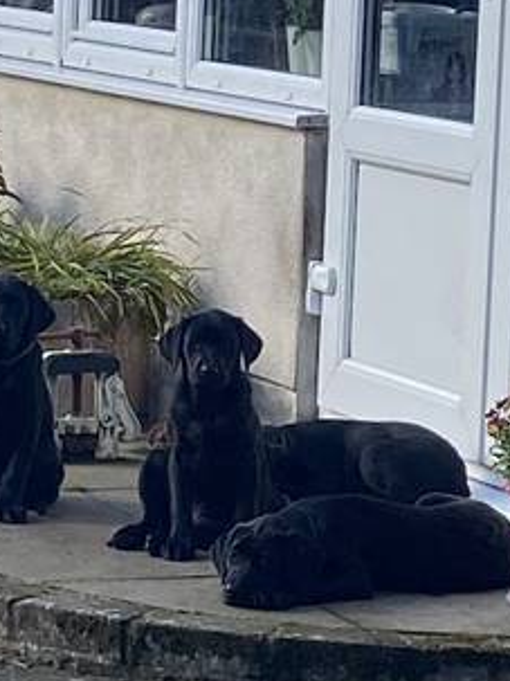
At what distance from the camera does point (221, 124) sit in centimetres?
692

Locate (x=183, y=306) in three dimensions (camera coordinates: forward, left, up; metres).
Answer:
(6.96, 0.19, 0.09)

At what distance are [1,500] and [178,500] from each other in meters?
0.49

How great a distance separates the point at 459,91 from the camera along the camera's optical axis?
613cm

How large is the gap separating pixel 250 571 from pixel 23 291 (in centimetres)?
100

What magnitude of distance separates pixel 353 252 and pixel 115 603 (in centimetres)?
164

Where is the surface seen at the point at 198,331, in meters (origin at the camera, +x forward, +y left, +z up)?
(5.38, 0.11, 0.02)

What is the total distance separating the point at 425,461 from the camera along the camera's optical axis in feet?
18.4

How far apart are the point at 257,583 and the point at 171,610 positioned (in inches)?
6.8

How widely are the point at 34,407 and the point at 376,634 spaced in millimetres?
1179

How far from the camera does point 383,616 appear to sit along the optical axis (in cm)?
509

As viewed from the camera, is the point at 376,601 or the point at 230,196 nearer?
the point at 376,601

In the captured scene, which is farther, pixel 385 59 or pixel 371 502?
pixel 385 59

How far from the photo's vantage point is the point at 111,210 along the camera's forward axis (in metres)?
7.47

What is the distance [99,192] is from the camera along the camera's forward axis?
7.53m

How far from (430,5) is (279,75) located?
69cm

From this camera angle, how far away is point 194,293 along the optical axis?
7.02 m

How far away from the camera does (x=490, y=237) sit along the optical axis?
19.5ft

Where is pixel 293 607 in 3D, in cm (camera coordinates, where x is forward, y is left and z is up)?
(514, -7, -51)

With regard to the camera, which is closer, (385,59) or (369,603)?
(369,603)

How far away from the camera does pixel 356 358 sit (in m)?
6.51
